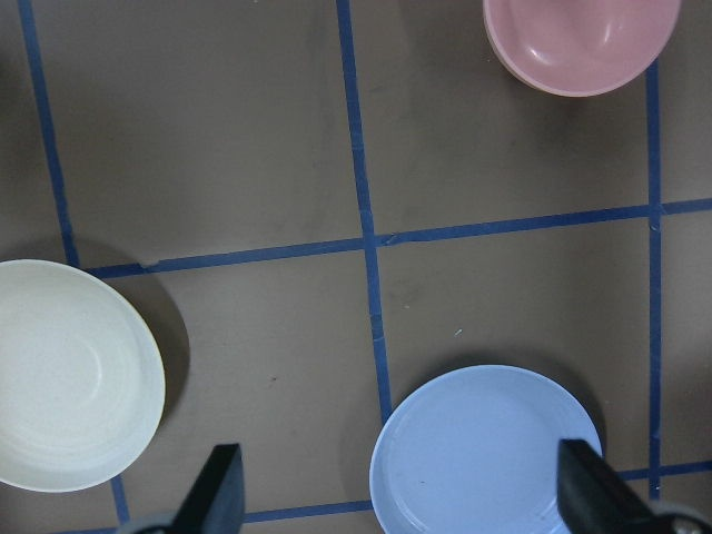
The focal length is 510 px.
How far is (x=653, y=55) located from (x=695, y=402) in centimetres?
30.5

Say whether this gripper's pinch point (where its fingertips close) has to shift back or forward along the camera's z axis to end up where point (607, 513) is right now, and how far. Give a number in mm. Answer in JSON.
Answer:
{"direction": "back", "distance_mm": 43}

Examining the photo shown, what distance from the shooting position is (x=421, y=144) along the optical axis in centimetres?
41.7

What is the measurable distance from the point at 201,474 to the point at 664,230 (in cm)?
43.2

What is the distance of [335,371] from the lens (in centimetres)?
44.9

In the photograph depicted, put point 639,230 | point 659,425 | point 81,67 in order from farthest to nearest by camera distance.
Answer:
point 659,425, point 639,230, point 81,67

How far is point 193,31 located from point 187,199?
13.1cm

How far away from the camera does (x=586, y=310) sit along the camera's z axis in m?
0.444

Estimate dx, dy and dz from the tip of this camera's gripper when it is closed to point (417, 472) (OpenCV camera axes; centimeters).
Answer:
(3.9, 12.8, 30.3)

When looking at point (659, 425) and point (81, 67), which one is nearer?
point (81, 67)

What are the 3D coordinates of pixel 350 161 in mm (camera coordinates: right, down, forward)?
(-10, -83, 419)

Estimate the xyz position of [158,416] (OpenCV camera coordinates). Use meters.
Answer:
(-0.169, 0.127, 0.427)

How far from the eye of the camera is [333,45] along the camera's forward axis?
403 mm

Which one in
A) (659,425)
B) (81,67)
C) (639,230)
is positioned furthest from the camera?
(659,425)

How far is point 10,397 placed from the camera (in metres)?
0.442

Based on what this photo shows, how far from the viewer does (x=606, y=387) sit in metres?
0.456

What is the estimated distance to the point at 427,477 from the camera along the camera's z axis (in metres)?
0.463

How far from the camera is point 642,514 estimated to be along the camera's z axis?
4.37 inches

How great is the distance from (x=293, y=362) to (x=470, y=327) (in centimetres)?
15.6

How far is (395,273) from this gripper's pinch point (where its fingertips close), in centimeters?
28.1

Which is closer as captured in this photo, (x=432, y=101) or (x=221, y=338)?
(x=432, y=101)

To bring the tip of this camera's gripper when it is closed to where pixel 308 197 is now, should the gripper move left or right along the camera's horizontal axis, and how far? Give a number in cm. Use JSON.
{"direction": "left", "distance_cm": 5.5}

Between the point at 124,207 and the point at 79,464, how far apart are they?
0.751 feet

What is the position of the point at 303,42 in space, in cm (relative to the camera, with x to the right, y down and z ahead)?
(-4.7, -17.3, 40.3)

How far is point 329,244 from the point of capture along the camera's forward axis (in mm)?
430

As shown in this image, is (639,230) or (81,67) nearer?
(81,67)

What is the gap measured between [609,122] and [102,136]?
40.9cm
